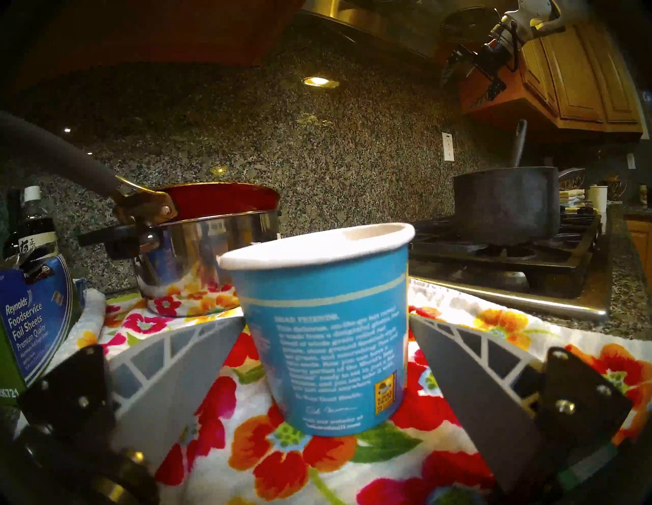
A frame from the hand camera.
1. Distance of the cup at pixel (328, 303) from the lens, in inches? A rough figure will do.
Its depth is about 3in.
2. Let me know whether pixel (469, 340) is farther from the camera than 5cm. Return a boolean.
True
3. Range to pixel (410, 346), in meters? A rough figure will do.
Close to 0.16m.
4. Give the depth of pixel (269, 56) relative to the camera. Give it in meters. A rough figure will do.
I'd say 0.54m.
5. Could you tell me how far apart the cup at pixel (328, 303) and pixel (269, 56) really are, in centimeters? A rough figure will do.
roughly 69cm
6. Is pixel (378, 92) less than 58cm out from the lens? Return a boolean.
False
